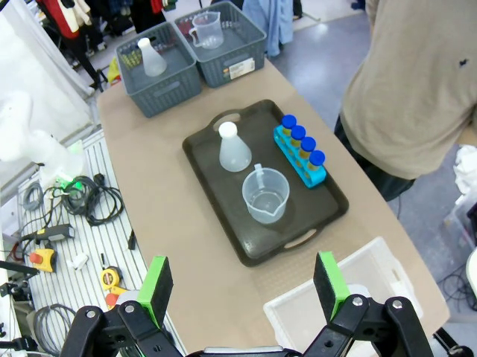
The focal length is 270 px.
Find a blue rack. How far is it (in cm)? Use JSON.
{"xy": [300, 159], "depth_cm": 62.3}
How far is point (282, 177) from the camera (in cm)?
55.2
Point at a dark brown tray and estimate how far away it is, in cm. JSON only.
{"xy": [216, 175], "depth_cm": 69.8}
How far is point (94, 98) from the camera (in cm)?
211.2
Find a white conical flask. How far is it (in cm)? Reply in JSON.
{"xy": [233, 149], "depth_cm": 62.3}
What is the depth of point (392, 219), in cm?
59.4
